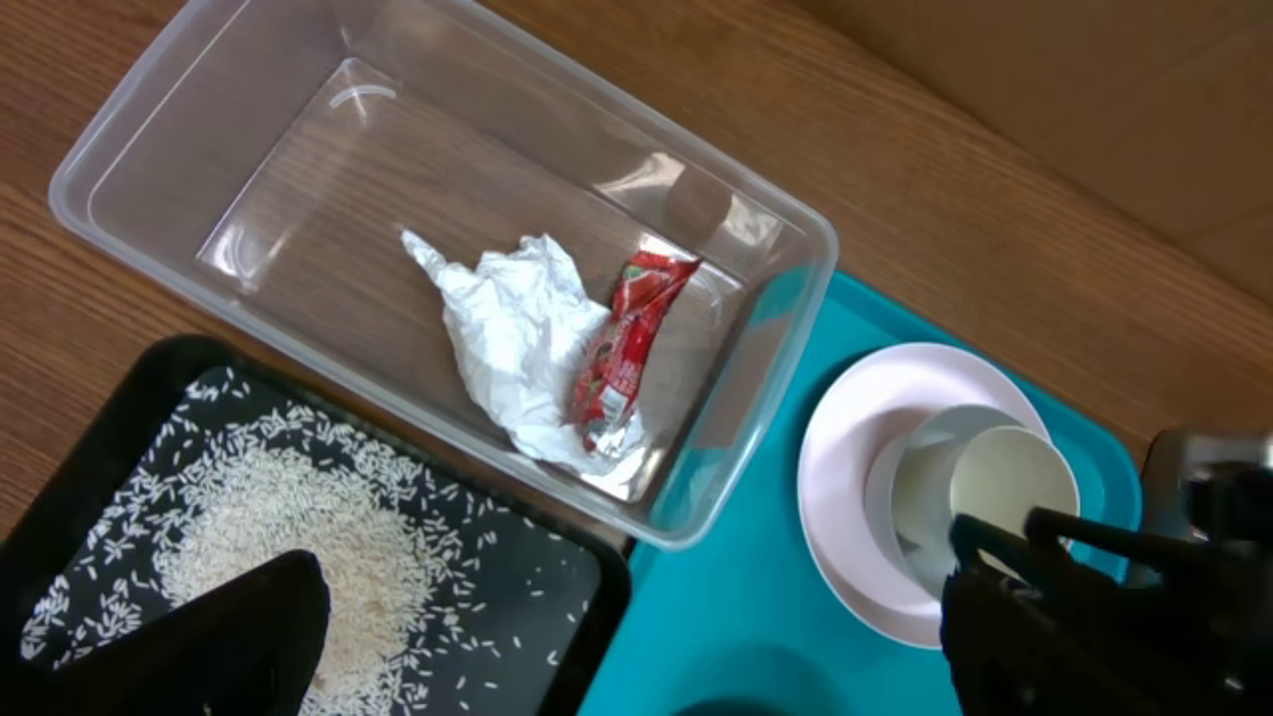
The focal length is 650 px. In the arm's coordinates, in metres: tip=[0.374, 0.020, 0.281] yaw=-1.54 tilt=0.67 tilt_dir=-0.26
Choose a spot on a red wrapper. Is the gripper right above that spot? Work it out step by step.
Red wrapper: at (657, 275)
Where the gripper would land: (524, 508)
Offset right in the image ≈ 0.074 m
Offset up in the image ≈ 0.140 m
Image right, in the arm's axes = (cos(yaw), sin(yaw)) = (cos(-1.54), sin(-1.54)) = (0.031, -1.000)
Image up, in the arm's axes = (-sin(yaw), cos(yaw)) = (1.000, 0.031)
Move = offset right × image right + offset up × image up = 0.074 × (0.031, -1.000) + 0.140 × (1.000, 0.031) = (0.142, -0.070) m
New position = tip + move = (0.374, 0.020) + (0.142, -0.070) = (0.516, -0.050) m
Distance to move = √(0.142² + (-0.070)²) = 0.158 m
Lined up (within 0.02 m)? 0.158 ≥ 0.02, so no
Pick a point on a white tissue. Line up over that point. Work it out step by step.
White tissue: at (524, 319)
Where the gripper would land: (524, 508)
Offset right in the image ≈ -0.006 m
Offset up in the image ≈ 0.100 m
Image right, in the arm's axes = (cos(yaw), sin(yaw)) = (cos(-1.54), sin(-1.54)) = (0.031, -1.000)
Image up, in the arm's axes = (-sin(yaw), cos(yaw)) = (1.000, 0.031)
Move = offset right × image right + offset up × image up = -0.006 × (0.031, -1.000) + 0.100 × (1.000, 0.031) = (0.100, 0.009) m
New position = tip + move = (0.374, 0.020) + (0.100, 0.009) = (0.474, 0.029) m
Distance to move = √(0.100² + 0.009²) = 0.100 m
Lined up already (within 0.02 m)? 0.100 ≥ 0.02, so no
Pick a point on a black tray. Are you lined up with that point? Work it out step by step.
Black tray: at (42, 547)
Where the gripper would land: (524, 508)
Offset right in the image ≈ -0.234 m
Offset up in the image ≈ -0.020 m
Image right, in the arm's axes = (cos(yaw), sin(yaw)) = (cos(-1.54), sin(-1.54)) = (0.031, -1.000)
Image up, in the arm's axes = (-sin(yaw), cos(yaw)) = (1.000, 0.031)
Move = offset right × image right + offset up × image up = -0.234 × (0.031, -1.000) + (-0.020) × (1.000, 0.031) = (-0.027, 0.233) m
New position = tip + move = (0.374, 0.020) + (-0.027, 0.233) = (0.347, 0.253) m
Distance to move = √((-0.027)² + 0.233²) = 0.235 m
Lined up (within 0.02 m)? 0.235 ≥ 0.02, so no
